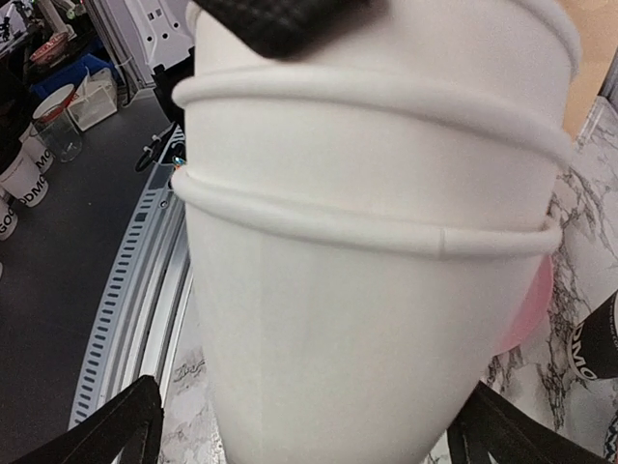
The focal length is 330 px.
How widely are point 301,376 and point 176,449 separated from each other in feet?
0.99

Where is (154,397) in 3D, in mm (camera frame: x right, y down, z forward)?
(-46, 53, 89)

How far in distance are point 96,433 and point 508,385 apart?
0.32m

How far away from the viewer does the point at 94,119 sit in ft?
1.90

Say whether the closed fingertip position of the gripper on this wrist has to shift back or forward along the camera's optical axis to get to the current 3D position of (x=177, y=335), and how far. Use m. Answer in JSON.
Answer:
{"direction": "forward", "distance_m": 0.227}

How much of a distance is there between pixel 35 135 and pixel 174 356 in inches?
20.00

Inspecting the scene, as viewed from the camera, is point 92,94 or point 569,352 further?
point 92,94

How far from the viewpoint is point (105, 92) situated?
1.833 ft

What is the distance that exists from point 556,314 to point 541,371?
0.211ft

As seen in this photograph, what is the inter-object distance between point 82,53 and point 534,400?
39.50 inches

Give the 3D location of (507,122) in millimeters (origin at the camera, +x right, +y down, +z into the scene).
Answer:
(24, -12, 32)

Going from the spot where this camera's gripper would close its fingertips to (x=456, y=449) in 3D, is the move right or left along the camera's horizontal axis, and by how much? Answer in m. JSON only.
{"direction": "right", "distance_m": 0.048}

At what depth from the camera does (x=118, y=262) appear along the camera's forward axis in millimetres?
385

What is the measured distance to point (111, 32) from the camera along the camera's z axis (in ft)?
1.66

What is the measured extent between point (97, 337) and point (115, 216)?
0.18 m

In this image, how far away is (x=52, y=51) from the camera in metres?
0.56

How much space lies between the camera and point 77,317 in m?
0.35

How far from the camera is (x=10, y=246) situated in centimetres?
44.3

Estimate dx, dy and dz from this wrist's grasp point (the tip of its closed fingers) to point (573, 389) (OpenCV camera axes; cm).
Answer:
(26.5, 10.4, 13.0)

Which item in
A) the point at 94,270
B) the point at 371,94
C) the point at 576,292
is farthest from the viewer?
the point at 94,270

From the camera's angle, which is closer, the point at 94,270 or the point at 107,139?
the point at 94,270

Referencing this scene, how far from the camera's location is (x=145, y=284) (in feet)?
1.18

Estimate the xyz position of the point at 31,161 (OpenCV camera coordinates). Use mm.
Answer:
(-490, -123, 459)

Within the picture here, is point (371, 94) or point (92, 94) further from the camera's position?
point (92, 94)

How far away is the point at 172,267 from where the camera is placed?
0.37m

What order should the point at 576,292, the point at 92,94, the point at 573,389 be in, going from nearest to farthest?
the point at 573,389 < the point at 576,292 < the point at 92,94

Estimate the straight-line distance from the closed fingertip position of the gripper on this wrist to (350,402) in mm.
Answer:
53
